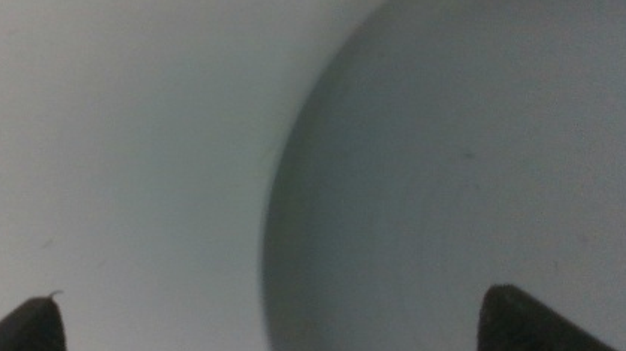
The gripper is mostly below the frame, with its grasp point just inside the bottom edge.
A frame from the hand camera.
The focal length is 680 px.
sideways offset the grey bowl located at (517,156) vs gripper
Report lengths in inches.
2.9 right
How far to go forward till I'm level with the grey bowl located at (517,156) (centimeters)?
8.2
